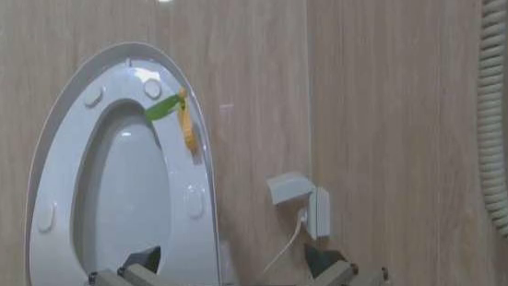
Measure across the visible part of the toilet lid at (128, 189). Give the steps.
Physical size ≈ 37.3 cm
Edges: (27, 196), (213, 184)
Size in the image = sqrt((213 - 27)^2 + (196 - 184)^2) = 186 px
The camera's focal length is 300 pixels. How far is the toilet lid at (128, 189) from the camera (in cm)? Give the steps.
Depth = focal length * physical size / size in the image = 300 * 37.3 / 186 = 60.2 cm
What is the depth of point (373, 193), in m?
0.57
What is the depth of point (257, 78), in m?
0.94
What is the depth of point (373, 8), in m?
0.55
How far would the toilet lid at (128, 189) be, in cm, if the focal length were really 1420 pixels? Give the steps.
Depth = focal length * physical size / size in the image = 1420 * 37.3 / 186 = 284.8 cm
